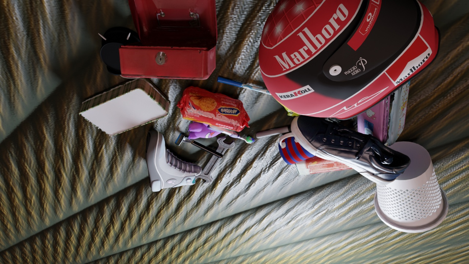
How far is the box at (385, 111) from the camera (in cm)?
79.3
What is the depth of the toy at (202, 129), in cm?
86.8
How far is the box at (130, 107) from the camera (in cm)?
82.8
